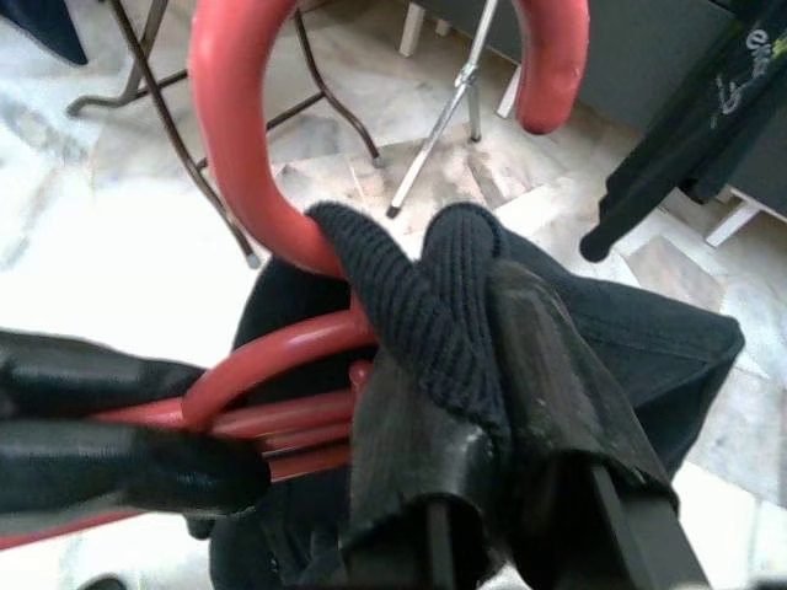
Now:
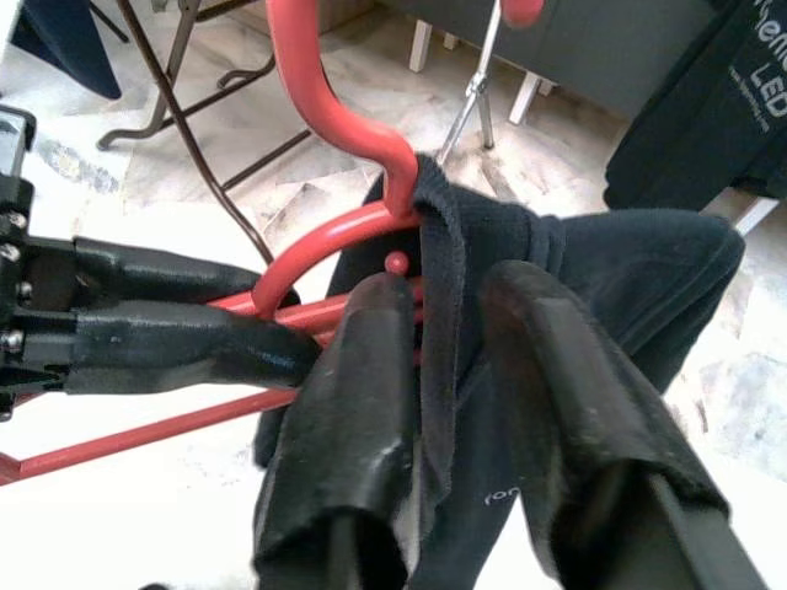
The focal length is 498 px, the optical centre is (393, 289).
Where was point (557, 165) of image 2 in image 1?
[542, 162]
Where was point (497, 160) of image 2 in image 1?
[483, 153]
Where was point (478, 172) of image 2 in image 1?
[464, 165]
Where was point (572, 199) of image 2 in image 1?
[555, 198]
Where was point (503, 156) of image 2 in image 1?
[489, 150]
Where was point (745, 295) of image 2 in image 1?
[717, 303]
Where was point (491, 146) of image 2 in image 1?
[477, 139]
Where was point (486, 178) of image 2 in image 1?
[470, 171]
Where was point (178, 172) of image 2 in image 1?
[153, 145]
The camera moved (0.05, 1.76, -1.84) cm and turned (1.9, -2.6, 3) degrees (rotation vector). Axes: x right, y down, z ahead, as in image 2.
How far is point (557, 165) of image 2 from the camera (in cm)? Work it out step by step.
In image 1: (542, 162)
Lens distortion: small
Without the rotation = (542, 162) rotated by (-1.9, 2.6, -3) degrees = (559, 170)
Parallax in y = 170 - 165 = 5 px, too small to triangulate
Depth by eye ≈ 139.4 cm
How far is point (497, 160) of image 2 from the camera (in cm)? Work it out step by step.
In image 1: (483, 153)
Lens distortion: small
Without the rotation = (483, 153) rotated by (-1.9, 2.6, -3) degrees = (499, 164)
Parallax in y = 164 - 160 = 4 px, too small to triangulate
Depth by eye ≈ 136.8 cm
